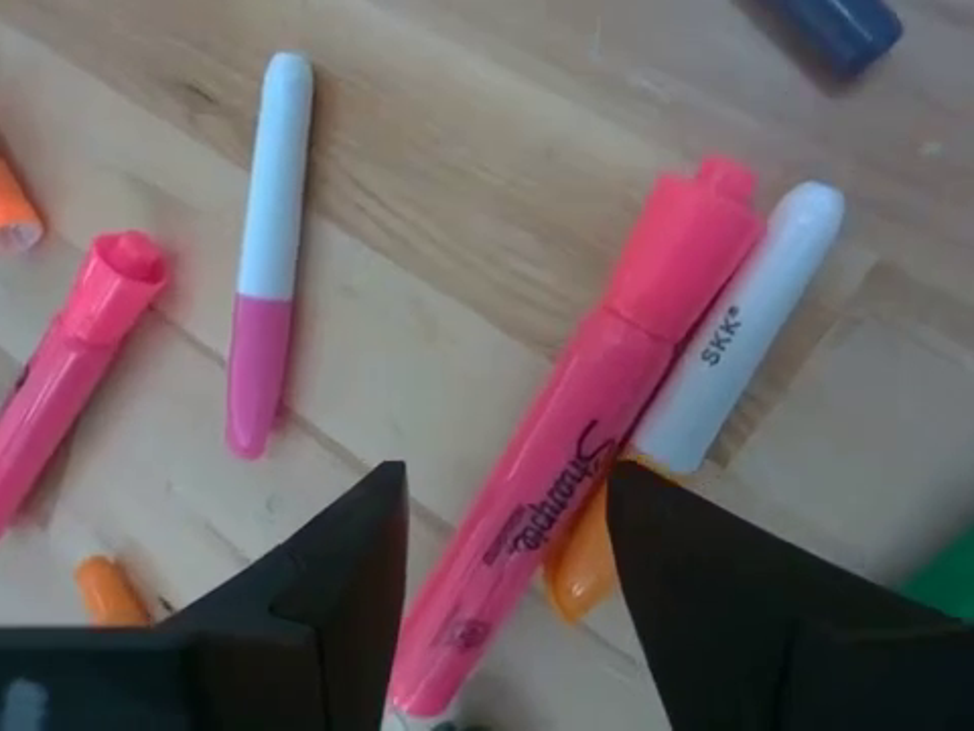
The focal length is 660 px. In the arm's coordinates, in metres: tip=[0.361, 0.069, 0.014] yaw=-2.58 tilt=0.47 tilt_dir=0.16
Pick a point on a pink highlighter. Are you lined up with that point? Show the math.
Pink highlighter: at (583, 457)
Where the gripper would land: (528, 463)
Gap right in the image ≈ 0.010 m
Gap up in the image ≈ 0.002 m
Image right, in the arm's axes = (cos(yaw), sin(yaw)) = (cos(-2.58), sin(-2.58)) = (-0.846, -0.533)
Image up, in the arm's axes = (-sin(yaw), cos(yaw)) = (0.533, -0.846)
Move = gap right * image right + gap up * image up = 0.010 * (-0.846, -0.533) + 0.002 * (0.533, -0.846) = (-0.007, -0.007) m
New position = tip + move = (0.361, 0.069) + (-0.007, -0.007) = (0.354, 0.062) m
Distance to move = sqrt((-0.007)^2 + (-0.007)^2) = 0.010 m
Lined up (within 0.02 m)? 0.010 < 0.02, so yes
